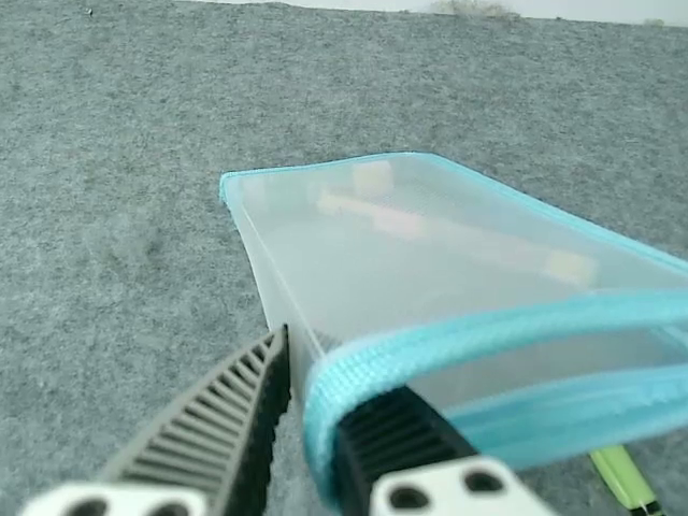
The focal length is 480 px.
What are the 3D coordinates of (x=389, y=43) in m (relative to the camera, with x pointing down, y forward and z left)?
(-0.165, 0.373, -0.036)

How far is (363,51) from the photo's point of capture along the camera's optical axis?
14.44 inches

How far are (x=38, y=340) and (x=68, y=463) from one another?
64 millimetres

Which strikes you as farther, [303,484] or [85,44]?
[85,44]

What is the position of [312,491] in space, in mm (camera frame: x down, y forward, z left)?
(96, 201, 12)

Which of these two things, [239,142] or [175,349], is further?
[239,142]

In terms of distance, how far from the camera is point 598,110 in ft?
1.10

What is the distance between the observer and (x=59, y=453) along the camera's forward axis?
0.21m

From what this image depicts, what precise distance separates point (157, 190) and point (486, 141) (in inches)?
8.21

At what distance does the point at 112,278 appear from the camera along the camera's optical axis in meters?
0.25

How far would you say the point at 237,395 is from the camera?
0.10 metres

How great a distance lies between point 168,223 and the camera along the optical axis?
0.900 ft

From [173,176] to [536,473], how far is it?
0.813 feet

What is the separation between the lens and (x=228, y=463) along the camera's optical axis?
8.1cm

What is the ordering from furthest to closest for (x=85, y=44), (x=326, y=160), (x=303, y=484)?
(x=85, y=44) > (x=326, y=160) > (x=303, y=484)

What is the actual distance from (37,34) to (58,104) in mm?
90

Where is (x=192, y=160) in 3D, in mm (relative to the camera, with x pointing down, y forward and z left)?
(-61, 301, 92)

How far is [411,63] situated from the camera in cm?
36.0

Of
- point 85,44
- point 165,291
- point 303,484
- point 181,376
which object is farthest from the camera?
point 85,44

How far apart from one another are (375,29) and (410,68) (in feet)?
0.17

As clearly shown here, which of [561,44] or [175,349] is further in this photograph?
[561,44]

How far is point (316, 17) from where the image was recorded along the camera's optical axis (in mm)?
389

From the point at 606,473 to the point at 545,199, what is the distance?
154 mm
